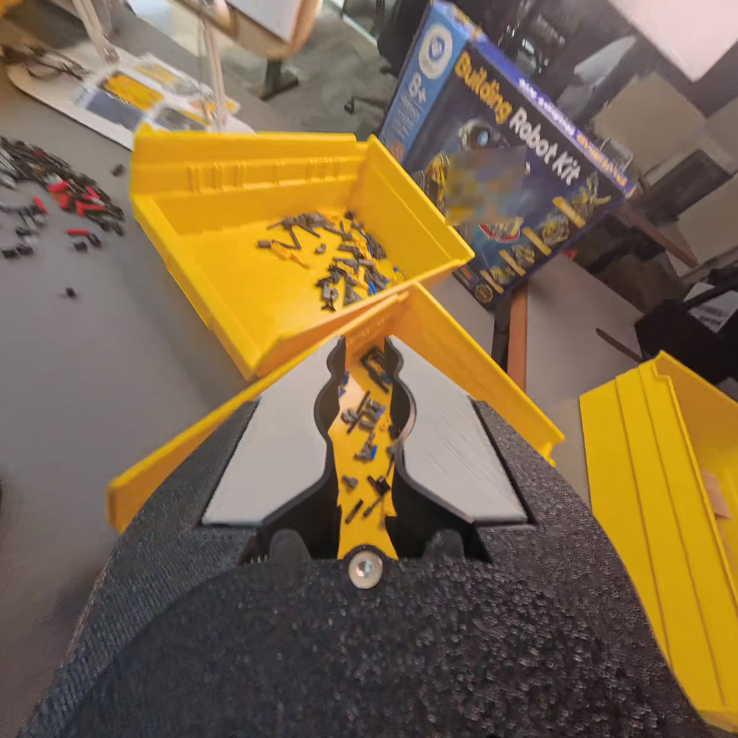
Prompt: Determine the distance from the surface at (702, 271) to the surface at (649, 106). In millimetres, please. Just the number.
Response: 3195

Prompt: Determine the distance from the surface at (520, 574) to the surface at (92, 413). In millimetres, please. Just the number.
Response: 303

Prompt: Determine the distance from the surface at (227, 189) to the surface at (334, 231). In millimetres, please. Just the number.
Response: 149

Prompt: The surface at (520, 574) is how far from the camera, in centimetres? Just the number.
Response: 5.4

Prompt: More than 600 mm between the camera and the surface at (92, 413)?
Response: No.

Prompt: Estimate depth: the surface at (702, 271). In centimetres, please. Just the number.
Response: 330.6

